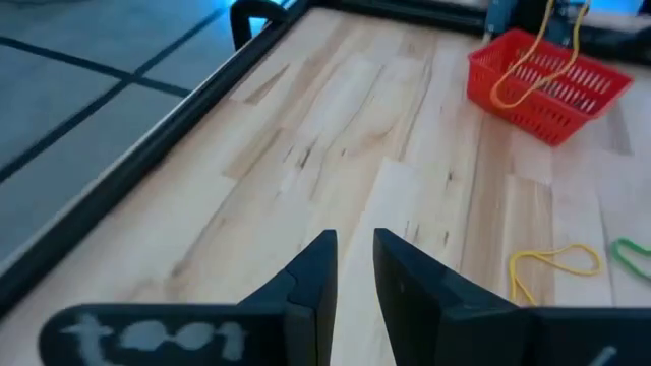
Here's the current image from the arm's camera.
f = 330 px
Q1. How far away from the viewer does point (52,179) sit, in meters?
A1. It's roughly 1.431 meters from the lens.

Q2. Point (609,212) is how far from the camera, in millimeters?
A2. 323 millimeters from the camera.

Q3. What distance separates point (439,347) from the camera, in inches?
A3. The depth is 2.3 inches.

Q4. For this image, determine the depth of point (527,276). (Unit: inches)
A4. I'd say 11.1 inches.

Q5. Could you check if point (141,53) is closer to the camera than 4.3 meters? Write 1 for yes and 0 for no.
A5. 1

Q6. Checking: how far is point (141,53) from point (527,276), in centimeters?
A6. About 244.8 centimeters apart.

